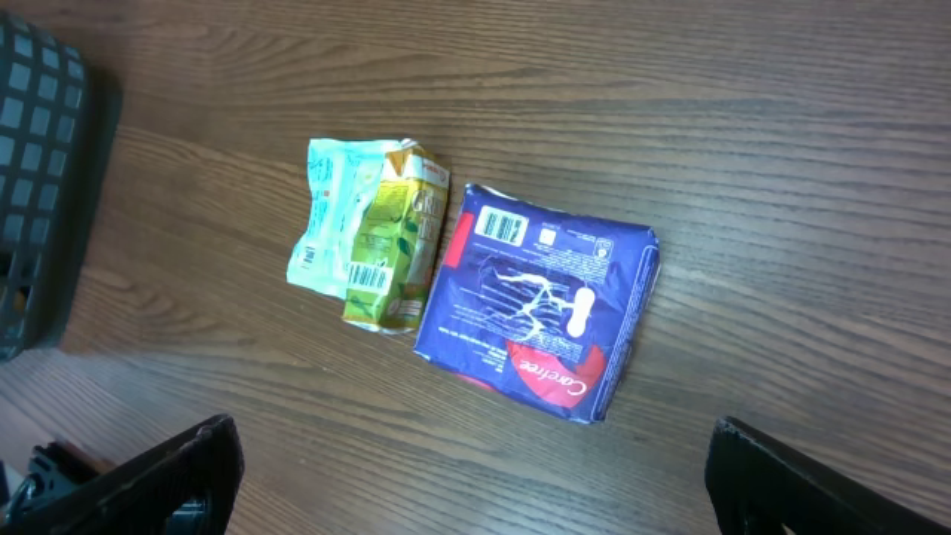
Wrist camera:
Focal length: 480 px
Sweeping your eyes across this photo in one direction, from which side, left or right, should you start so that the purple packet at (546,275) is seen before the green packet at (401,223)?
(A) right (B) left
A
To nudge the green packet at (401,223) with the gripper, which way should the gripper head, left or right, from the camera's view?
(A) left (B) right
A
